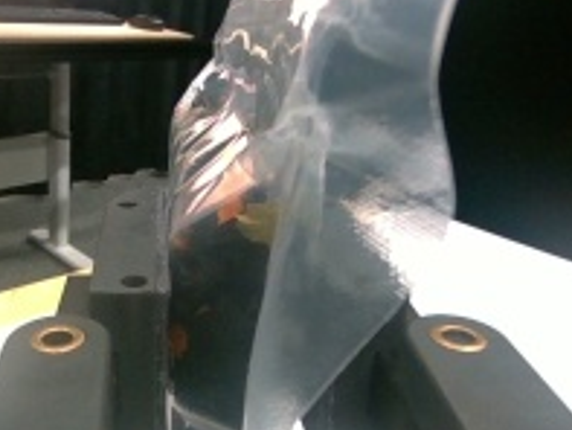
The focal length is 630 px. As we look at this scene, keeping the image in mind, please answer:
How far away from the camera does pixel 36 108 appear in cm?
225.0

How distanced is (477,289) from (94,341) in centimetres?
54.3

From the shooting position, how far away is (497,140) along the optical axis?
4.480 ft

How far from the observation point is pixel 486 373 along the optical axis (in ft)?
0.243

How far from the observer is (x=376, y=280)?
0.253 ft

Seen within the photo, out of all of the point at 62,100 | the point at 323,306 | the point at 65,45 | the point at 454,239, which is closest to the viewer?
the point at 323,306

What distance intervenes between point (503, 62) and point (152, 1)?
1.657 m

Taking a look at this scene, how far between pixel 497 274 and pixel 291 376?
0.577m

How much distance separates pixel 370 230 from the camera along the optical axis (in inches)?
3.02

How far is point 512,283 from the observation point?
0.607 metres

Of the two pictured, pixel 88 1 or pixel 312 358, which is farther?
pixel 88 1

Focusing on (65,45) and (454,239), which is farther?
(65,45)

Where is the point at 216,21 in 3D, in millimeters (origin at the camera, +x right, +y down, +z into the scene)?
(-319, -858, 2864)

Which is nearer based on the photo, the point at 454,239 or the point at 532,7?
the point at 454,239

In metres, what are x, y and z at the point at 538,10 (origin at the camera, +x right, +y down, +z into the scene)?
(0.459, -0.376, 1.286)

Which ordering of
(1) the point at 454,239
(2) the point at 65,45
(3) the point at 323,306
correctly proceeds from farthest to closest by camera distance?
(2) the point at 65,45 > (1) the point at 454,239 > (3) the point at 323,306

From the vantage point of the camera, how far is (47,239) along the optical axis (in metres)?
2.037

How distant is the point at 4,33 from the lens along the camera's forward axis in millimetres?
1209

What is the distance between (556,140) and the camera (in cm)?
129.4

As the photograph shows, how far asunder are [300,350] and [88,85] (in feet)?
8.496

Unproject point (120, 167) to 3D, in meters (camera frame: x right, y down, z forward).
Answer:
(-0.735, -0.213, 2.744)

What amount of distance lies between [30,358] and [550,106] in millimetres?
1346

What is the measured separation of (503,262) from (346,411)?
59.8 cm
